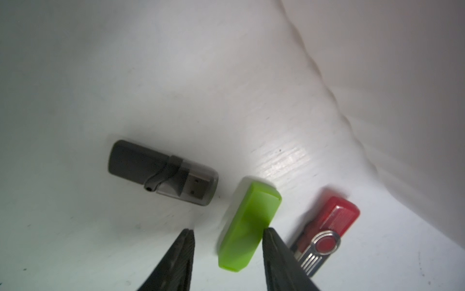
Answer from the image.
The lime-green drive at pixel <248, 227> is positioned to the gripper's right.
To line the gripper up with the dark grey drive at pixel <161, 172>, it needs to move 1.4 in left.
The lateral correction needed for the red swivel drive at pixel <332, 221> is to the right.
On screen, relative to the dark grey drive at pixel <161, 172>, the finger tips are lower.
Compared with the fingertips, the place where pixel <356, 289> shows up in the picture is lower.
